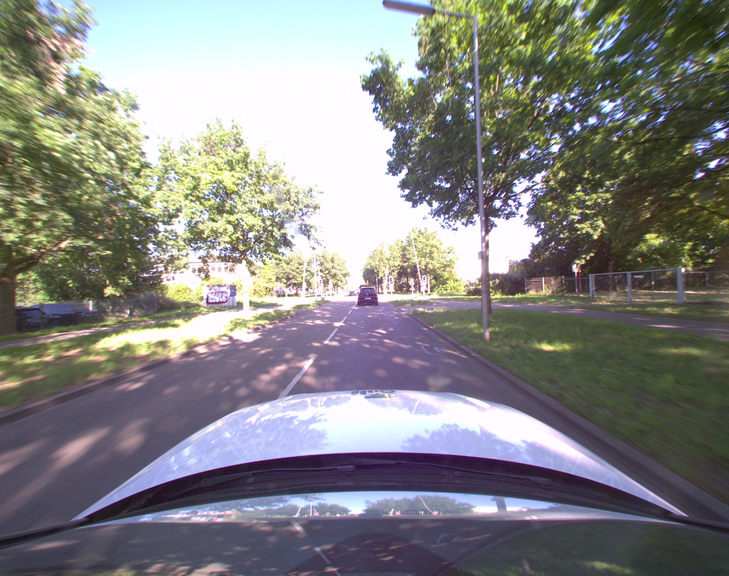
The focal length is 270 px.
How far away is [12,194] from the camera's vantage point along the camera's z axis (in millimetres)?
5358

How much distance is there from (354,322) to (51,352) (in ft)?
30.3

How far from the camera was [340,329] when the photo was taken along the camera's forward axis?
1022cm

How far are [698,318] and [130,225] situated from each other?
2100 centimetres

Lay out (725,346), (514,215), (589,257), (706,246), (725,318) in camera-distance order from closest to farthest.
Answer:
(725,346), (725,318), (514,215), (589,257), (706,246)

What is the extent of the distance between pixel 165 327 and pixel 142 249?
8785mm

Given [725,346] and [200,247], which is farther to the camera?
[200,247]

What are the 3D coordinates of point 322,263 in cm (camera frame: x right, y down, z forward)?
(-932, -447, 5362)

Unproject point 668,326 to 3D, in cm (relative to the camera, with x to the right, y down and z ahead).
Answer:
(830, 109, 757)

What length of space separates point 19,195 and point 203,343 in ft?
16.2

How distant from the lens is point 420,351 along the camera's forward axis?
21.6ft

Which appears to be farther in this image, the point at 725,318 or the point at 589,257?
the point at 589,257

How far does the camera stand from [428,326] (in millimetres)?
10399

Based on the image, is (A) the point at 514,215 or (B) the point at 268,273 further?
(B) the point at 268,273

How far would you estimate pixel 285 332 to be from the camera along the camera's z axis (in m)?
10.3

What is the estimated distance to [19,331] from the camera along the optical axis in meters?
12.0

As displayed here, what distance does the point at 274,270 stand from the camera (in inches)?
2163

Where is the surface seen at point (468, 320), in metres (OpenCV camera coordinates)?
(3.65, 1.23, 10.02)

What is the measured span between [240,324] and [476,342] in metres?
10.4

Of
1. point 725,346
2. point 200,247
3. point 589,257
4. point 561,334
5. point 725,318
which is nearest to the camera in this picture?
point 725,346

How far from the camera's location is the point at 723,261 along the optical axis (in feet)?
97.9

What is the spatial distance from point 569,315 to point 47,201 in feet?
49.0

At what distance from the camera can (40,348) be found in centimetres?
762
